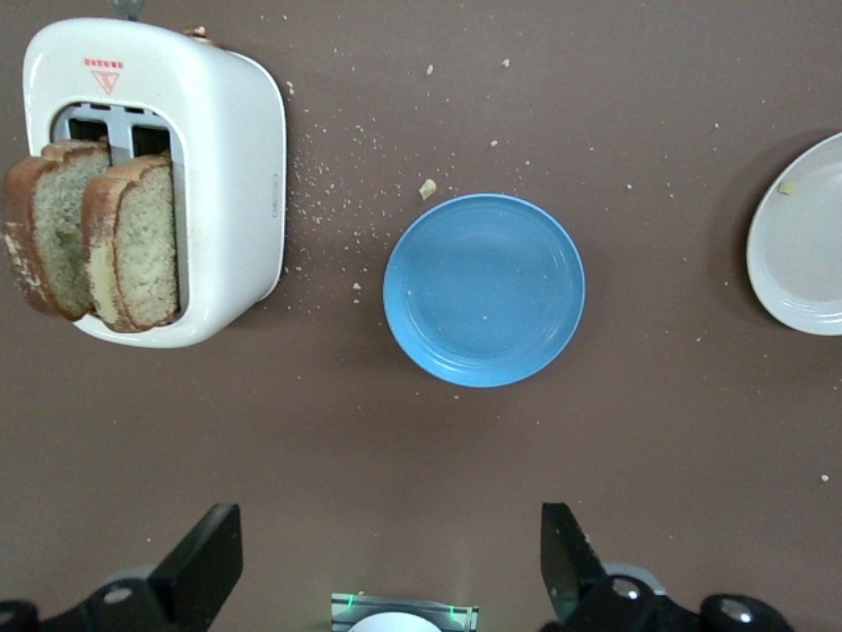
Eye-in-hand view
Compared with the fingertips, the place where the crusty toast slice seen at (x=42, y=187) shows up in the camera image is higher.
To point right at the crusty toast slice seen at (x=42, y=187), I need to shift 20.9 cm to the left and 12.8 cm up.
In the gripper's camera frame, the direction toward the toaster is up.
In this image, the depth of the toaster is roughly 31.9 cm.
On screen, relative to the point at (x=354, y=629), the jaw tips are higher.
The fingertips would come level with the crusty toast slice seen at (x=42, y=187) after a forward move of 13.5 cm.
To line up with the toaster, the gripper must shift left.
